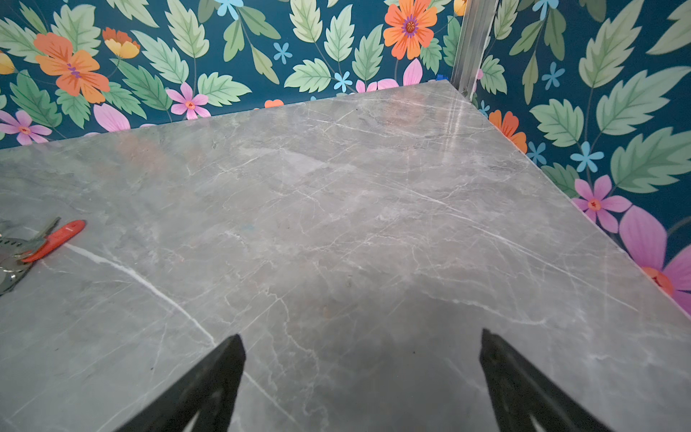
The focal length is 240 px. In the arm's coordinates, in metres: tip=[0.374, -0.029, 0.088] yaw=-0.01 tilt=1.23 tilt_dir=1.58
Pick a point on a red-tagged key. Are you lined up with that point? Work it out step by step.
Red-tagged key: pixel (75, 228)
Going straight down, the gripper lands at: (369, 387)
Gap right in the picture ≈ -0.291 m
Gap up in the picture ≈ 0.131 m
Picture right, in the arm's axes = (cos(yaw), sin(yaw)) = (cos(-0.01), sin(-0.01)) = (1.000, -0.010)
Picture up, in the arm's axes = (-sin(yaw), cos(yaw)) = (0.010, 1.000)
Move = gap right × picture right + gap up × picture up = -0.291 × (1.000, -0.010) + 0.131 × (0.010, 1.000) = (-0.290, 0.134) m
New position = tip + move = (0.374, -0.029) + (-0.290, 0.134) = (0.084, 0.105) m
Length of the move = √((-0.290)² + 0.134²) = 0.319 m
Lined up (within 0.02 m)? 0.319 ≥ 0.02, so no
